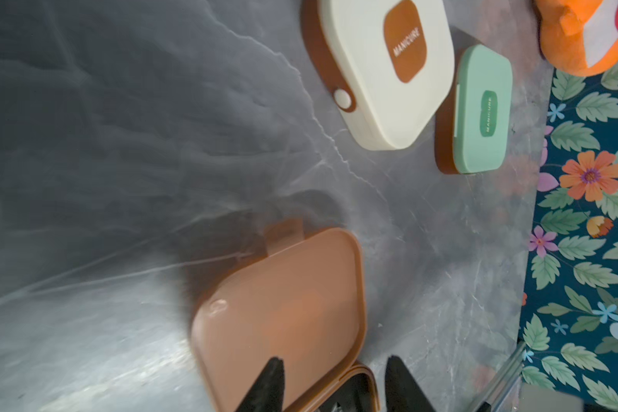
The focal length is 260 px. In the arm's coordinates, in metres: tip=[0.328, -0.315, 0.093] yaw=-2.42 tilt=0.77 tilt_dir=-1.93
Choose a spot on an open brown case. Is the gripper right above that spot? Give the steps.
Open brown case: at (285, 295)
Where the gripper would land: (258, 303)
Gap right in the picture ≈ 0.018 m
Gap up in the picture ≈ 0.000 m
Picture right, in the arm's axes = (cos(yaw), sin(yaw)) = (cos(-2.42), sin(-2.42)) = (-0.751, -0.661)
Picture up, in the arm's axes = (-sin(yaw), cos(yaw)) = (0.661, -0.751)
Move = gap right × picture right + gap up × picture up = 0.018 × (-0.751, -0.661) + 0.000 × (0.661, -0.751) = (-0.014, -0.012) m
Goal = tip + move = (0.328, -0.315) + (-0.014, -0.012) = (0.314, -0.327) m
Length of the move = √((-0.014)² + (-0.012)²) = 0.018 m
Lined up (within 0.02 m)? 0.018 < 0.02, so yes
